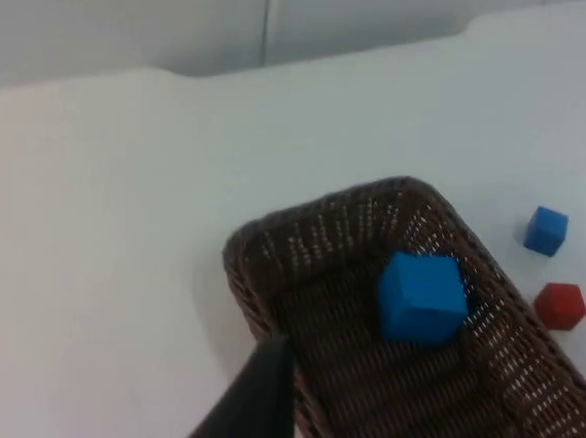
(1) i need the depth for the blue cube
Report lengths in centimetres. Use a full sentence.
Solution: From the lens, the blue cube is about 45.9 cm away.
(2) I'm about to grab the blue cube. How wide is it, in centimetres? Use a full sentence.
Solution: Side to side, the width of the blue cube is about 7.4 cm.
